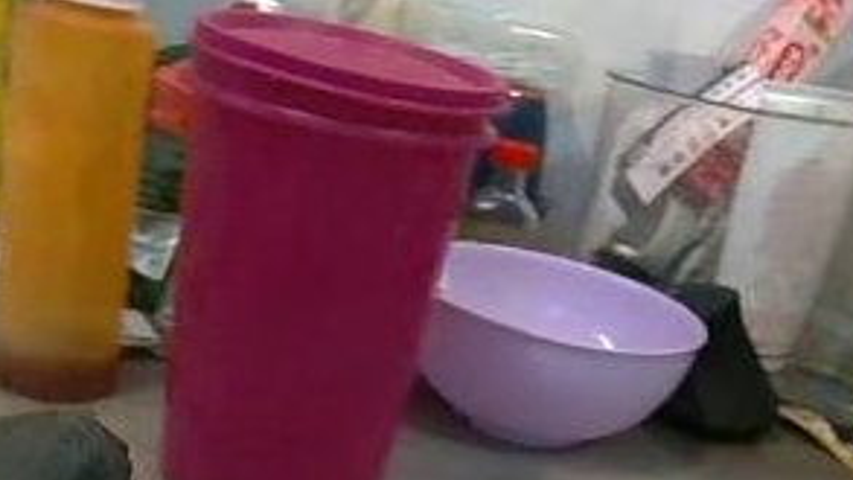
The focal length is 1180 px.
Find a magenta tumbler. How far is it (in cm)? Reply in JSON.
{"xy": [336, 138], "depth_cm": 35.2}
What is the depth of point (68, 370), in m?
0.46
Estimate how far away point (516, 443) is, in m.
0.51
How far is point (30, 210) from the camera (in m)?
0.44
